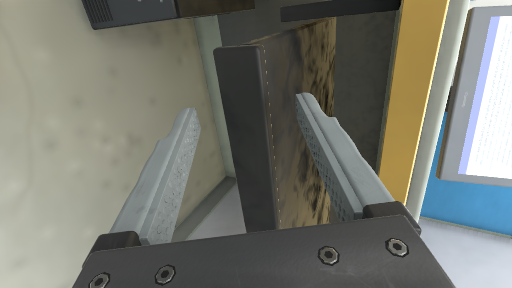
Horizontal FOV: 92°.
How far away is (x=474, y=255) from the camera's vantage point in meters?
0.780

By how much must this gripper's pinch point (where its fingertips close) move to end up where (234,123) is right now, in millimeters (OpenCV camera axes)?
(-9, 7, 9)

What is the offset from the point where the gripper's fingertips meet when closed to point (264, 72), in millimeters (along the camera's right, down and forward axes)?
(11, -22, -15)

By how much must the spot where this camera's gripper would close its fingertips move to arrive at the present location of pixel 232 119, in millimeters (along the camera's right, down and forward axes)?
(-10, 4, 8)

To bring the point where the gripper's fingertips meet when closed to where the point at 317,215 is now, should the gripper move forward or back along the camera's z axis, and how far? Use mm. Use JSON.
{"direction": "forward", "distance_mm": 232}

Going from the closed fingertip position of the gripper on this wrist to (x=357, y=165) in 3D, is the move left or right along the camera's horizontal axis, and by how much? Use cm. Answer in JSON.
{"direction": "right", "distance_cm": 4.5}

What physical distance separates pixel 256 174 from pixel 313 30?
0.552ft

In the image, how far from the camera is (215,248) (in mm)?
60

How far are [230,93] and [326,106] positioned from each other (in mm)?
227

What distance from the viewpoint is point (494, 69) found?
1.563 feet

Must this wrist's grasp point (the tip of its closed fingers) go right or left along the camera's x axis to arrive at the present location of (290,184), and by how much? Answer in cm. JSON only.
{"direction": "right", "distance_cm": 4.2}

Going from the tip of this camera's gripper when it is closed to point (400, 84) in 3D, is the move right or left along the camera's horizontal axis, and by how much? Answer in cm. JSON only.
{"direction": "right", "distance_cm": 10.7}

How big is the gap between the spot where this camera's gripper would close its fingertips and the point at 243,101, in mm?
8

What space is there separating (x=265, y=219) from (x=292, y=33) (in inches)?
6.21

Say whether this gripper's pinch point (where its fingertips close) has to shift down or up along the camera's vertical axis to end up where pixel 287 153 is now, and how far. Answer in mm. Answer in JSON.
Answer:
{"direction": "down", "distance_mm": 30}

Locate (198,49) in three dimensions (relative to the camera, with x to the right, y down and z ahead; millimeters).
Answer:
(-238, -391, 1032)

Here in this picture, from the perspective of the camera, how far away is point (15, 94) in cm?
54.7

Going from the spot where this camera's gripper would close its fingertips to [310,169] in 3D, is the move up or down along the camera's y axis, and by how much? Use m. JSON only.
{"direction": "down", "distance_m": 0.054}

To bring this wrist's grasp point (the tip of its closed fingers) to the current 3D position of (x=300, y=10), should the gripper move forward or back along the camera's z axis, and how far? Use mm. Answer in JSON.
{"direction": "forward", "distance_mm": 43}

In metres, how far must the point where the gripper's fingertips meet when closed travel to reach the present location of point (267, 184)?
0.058
